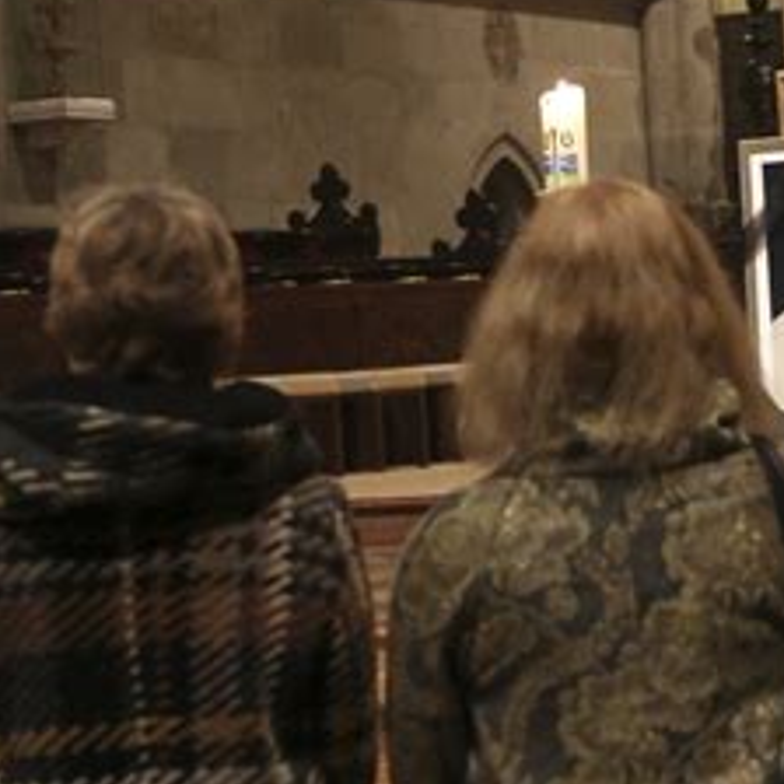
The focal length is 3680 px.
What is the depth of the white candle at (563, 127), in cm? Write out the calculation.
Opposite edges: (561, 78), (566, 188)
True span ≈ 39.3 cm
Span in the image = sqrt((566 - 561)^2 + (188 - 78)^2) = 110 px
Depth = focal length * true span / span in the image = 3680 * 39.3 / 110 = 1314.8 cm
